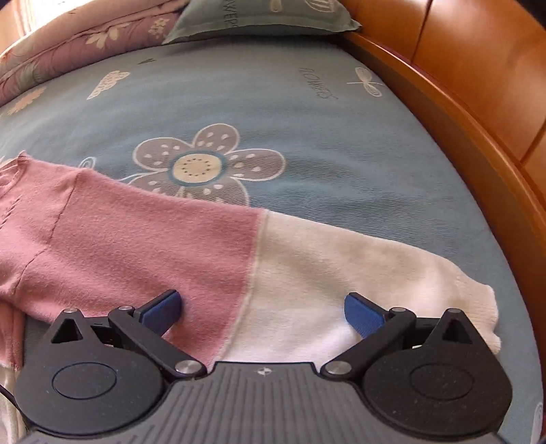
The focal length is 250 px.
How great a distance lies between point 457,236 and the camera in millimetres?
186

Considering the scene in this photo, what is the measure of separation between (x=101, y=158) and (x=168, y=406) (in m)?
0.279

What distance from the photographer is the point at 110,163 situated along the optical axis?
231mm

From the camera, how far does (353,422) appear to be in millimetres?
38

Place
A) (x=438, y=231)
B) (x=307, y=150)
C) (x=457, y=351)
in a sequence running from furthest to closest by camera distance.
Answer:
(x=307, y=150)
(x=438, y=231)
(x=457, y=351)

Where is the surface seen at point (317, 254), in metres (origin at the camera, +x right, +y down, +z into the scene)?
(0.035, 0.013, 0.165)

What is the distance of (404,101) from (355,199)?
0.283 metres

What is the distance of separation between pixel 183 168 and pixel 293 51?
1.369 feet

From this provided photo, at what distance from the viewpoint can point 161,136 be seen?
0.838ft

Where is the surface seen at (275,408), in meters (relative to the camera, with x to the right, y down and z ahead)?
(0.002, 0.036, 0.044)

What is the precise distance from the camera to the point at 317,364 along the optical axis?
12.5 cm

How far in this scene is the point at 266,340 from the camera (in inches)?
5.27

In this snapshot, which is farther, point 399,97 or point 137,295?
point 399,97

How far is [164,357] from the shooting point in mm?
61

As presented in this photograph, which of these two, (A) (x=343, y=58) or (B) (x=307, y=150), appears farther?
(A) (x=343, y=58)

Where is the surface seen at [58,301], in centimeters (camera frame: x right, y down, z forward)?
(-14.7, 4.7, 13.3)

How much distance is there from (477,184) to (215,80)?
39.4 cm

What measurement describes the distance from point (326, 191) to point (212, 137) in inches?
5.31

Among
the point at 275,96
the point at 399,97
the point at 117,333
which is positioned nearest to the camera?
the point at 117,333

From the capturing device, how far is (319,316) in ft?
0.467

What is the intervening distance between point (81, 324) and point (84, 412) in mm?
45

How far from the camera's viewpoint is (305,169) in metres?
0.224

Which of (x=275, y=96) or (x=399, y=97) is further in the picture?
(x=399, y=97)
